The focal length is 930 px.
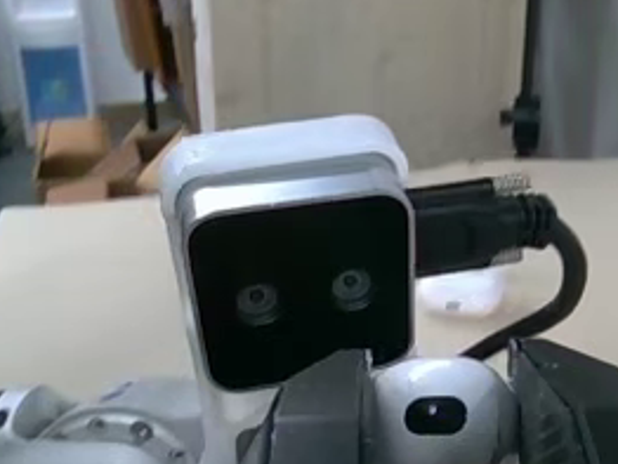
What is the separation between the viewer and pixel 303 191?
16.9 centimetres

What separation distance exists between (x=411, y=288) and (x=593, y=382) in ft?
0.31

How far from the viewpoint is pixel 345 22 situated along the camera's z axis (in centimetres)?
107.5

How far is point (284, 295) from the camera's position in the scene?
0.17m

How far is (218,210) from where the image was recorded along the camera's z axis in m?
0.17

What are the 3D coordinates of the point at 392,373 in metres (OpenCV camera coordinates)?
(0.009, 0.016, 0.102)

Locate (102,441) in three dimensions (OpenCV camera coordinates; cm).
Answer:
(-5.5, 5.7, 25.5)

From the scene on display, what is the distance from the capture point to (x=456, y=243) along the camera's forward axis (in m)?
0.19

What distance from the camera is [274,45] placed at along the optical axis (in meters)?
1.06

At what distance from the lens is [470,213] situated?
189 mm

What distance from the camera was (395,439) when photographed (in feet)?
0.32

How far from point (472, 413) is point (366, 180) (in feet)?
0.27

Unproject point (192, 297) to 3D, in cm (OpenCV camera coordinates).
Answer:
(-2.0, 1.2, 17.0)

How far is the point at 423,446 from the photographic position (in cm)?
9.5
